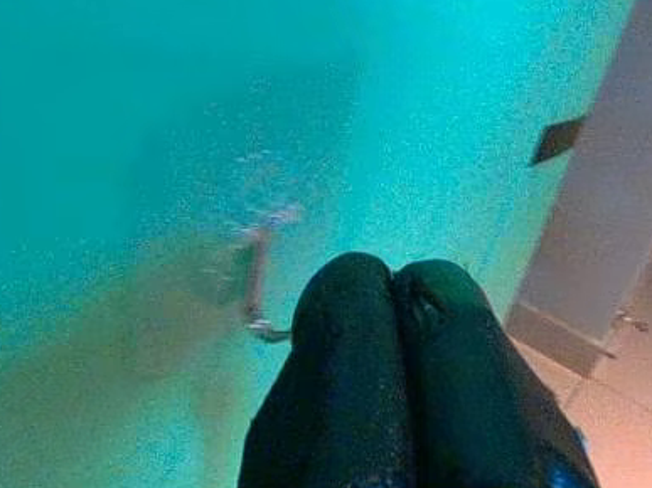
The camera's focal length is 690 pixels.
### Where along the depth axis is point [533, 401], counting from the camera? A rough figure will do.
approx. 7 cm

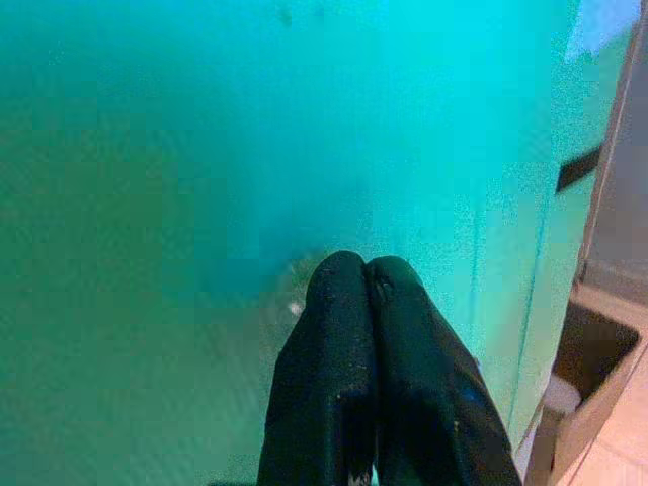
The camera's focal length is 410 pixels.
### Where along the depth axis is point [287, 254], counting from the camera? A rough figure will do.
approx. 10 cm

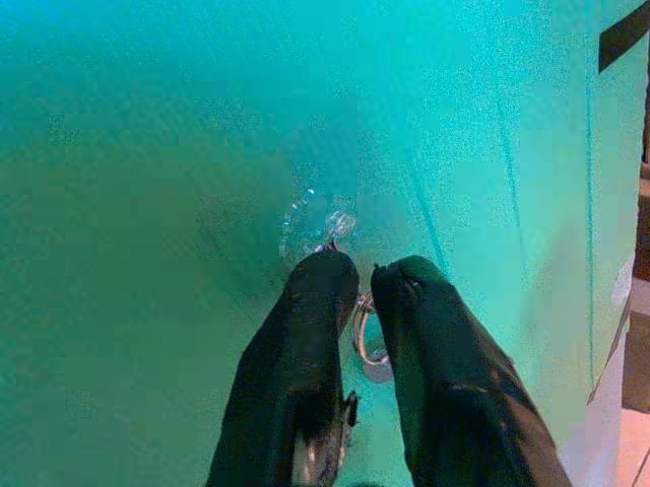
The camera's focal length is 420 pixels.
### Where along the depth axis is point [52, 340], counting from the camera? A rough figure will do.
approx. 8 cm

